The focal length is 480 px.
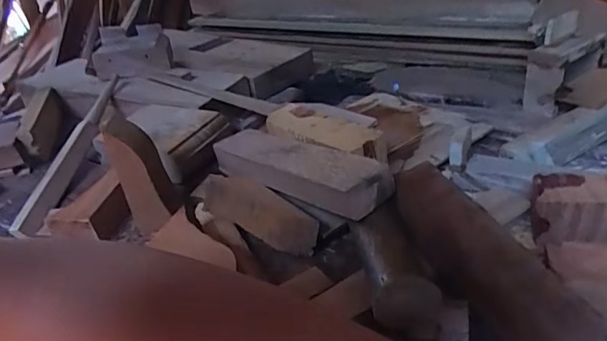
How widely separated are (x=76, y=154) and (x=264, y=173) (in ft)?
0.84

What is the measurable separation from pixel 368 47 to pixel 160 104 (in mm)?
678

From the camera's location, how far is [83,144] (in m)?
0.52

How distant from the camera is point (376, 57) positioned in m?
1.06

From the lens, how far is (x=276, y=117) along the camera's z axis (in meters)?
0.44

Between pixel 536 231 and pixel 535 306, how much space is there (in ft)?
0.35

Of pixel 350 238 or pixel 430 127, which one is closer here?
pixel 350 238

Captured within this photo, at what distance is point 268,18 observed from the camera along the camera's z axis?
3.831 ft

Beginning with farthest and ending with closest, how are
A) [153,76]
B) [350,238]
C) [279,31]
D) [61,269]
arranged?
[279,31] > [153,76] > [350,238] > [61,269]

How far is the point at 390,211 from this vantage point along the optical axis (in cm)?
31.9

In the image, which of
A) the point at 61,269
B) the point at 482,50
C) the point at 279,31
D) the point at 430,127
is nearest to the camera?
the point at 61,269

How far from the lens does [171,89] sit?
572 mm

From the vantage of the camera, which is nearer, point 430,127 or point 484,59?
point 430,127

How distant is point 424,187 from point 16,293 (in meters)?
0.24

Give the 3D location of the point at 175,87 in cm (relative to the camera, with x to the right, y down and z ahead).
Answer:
(-15.2, -9.8, 56.7)

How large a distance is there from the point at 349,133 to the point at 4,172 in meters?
0.37

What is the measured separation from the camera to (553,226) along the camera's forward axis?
0.32 metres

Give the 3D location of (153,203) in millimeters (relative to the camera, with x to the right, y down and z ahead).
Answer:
(-117, 25, 374)

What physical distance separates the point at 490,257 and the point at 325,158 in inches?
5.29

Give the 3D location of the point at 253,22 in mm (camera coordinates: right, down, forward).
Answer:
(-126, -370, 1198)

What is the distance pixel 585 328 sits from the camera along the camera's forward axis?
231mm

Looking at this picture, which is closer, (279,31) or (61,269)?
(61,269)

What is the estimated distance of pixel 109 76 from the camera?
2.033 ft
